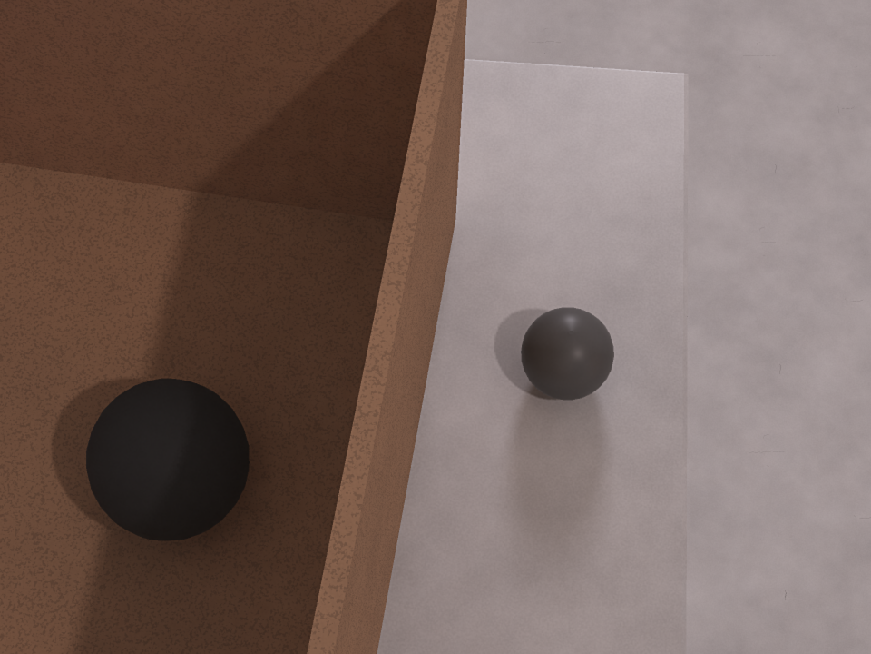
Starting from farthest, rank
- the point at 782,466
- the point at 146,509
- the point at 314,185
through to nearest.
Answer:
1. the point at 782,466
2. the point at 314,185
3. the point at 146,509

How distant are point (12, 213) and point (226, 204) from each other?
8.4 centimetres

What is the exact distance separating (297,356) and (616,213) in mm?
141

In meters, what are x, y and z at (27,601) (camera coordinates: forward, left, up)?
(0.628, 0.144, -0.097)

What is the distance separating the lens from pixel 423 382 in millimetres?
654

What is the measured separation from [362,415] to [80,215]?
259mm

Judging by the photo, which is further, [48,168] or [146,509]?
[48,168]

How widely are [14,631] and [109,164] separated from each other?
18.7 centimetres

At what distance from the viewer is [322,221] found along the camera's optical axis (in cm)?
70.0

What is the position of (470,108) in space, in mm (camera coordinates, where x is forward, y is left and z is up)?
(728, -14, 90)

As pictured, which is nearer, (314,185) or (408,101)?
(408,101)

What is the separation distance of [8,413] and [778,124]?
1011 mm

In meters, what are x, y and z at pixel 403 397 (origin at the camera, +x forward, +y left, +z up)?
(0.561, 0.010, -0.022)

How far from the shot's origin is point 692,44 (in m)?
1.575

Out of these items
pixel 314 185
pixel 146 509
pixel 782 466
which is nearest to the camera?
pixel 146 509

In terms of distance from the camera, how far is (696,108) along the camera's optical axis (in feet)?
5.065

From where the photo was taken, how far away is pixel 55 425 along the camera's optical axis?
658 mm

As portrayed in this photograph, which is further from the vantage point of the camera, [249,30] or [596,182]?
[596,182]

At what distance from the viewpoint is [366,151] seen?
65.8 cm

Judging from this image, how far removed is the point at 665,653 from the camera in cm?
62.6

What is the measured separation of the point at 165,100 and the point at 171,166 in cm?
4.7

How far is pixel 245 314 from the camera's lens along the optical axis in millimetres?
681

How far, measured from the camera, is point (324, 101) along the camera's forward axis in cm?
63.3
